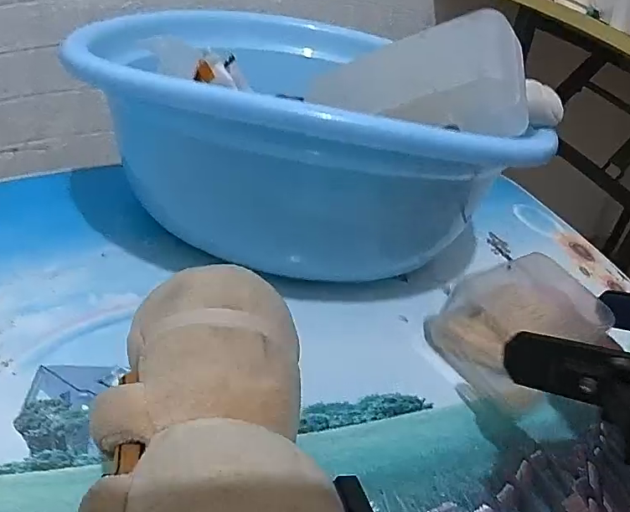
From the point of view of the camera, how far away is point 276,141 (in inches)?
6.74

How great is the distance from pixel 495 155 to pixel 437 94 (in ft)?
0.113

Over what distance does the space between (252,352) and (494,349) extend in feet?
0.470

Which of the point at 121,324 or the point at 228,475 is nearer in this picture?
the point at 228,475

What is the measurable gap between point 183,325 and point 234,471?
37 mm

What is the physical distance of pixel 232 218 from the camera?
0.678 feet

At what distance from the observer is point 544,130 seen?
0.230m

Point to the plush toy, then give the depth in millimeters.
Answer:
[222,480], 75 millimeters

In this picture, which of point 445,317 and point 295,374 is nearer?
point 295,374

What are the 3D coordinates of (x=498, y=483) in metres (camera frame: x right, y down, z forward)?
(0.071, 0.079, 0.168)

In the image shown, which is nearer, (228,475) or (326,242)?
(228,475)

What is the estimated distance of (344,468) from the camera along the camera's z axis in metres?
0.160

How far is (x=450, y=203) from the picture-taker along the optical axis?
217mm

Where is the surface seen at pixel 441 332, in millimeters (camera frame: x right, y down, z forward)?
(59, 33, 232)

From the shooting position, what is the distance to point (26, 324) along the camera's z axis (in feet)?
0.598

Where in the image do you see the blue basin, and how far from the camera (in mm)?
(289, 188), 190 mm

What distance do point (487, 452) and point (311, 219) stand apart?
113 mm

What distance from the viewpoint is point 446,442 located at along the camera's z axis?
179 mm

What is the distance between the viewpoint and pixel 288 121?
0.501 feet
